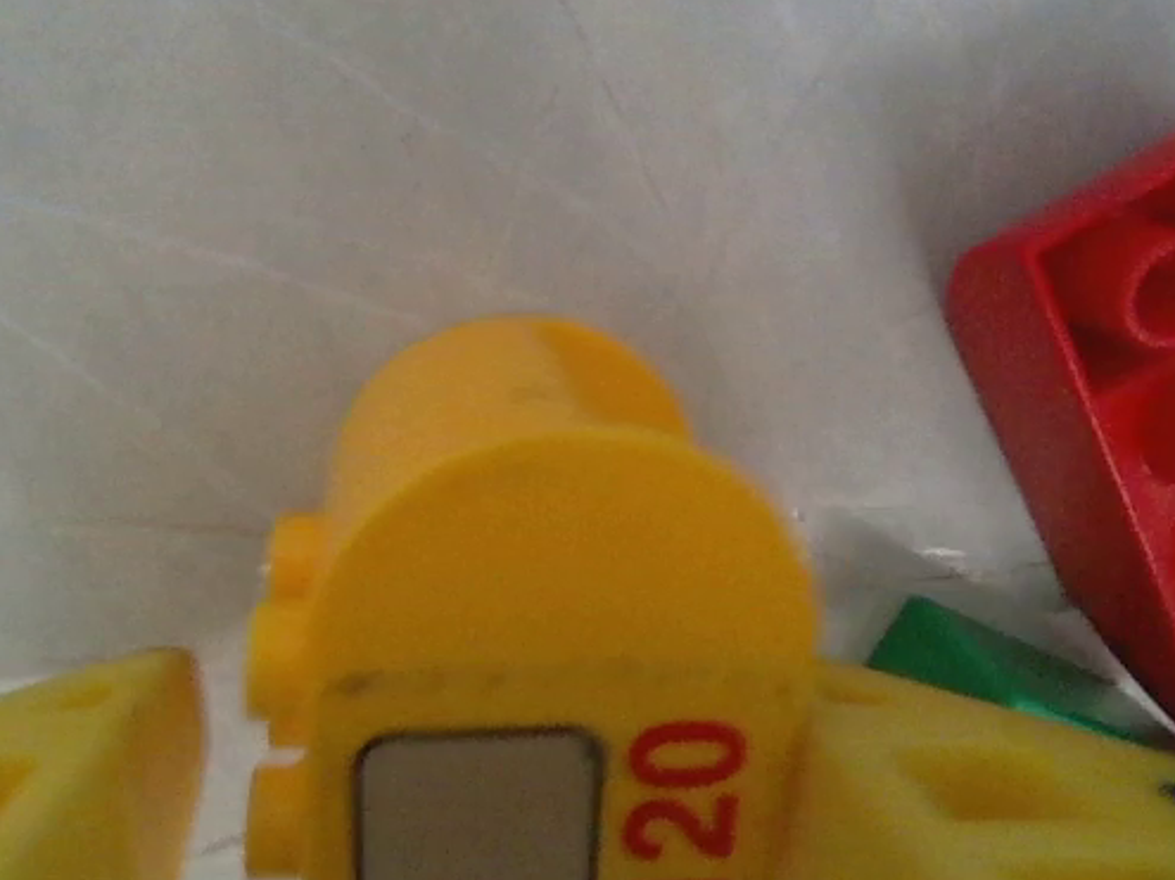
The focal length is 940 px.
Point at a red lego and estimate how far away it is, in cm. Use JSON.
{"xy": [1085, 311], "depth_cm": 7.8}
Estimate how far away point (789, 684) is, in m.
0.07
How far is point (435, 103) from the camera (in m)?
0.09
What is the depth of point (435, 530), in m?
0.06
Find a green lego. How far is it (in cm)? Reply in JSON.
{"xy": [931, 643], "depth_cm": 10.0}
